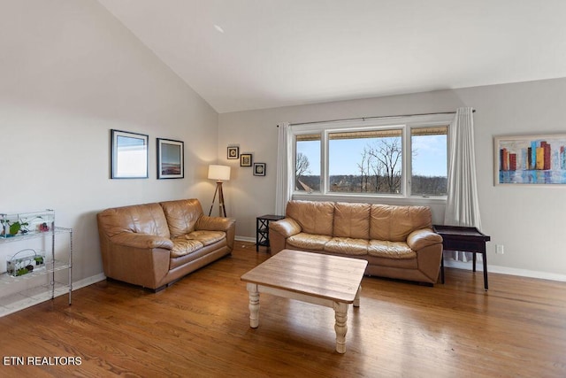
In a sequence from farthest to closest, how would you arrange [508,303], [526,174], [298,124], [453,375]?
1. [298,124]
2. [526,174]
3. [508,303]
4. [453,375]

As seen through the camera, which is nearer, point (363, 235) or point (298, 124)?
point (363, 235)

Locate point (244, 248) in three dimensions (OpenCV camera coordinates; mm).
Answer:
(-676, 1040, 4566)

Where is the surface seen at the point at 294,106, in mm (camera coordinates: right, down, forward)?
(197, -1464, 4629)

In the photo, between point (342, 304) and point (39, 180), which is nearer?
point (342, 304)

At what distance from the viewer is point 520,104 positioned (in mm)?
3309

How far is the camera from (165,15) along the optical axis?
10.3 feet

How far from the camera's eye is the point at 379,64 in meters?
3.31

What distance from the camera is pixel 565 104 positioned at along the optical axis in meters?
3.14

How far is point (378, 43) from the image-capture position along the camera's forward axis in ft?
9.86

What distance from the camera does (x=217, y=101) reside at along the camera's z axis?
15.9 ft

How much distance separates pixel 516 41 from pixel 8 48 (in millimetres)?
5016

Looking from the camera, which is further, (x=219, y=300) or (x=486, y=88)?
(x=486, y=88)

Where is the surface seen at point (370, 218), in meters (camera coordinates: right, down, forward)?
(1.27, 0.43, 3.80)

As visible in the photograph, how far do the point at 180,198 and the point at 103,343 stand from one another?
2680 mm

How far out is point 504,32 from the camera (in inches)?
104

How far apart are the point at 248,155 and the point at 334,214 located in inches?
80.4

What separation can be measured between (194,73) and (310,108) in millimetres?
1988

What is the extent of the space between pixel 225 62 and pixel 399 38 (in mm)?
2314

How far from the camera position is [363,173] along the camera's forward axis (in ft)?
14.1

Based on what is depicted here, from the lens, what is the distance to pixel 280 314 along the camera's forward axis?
2.39 m

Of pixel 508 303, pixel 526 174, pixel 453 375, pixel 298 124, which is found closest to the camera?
pixel 453 375

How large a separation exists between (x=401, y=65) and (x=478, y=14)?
883 mm
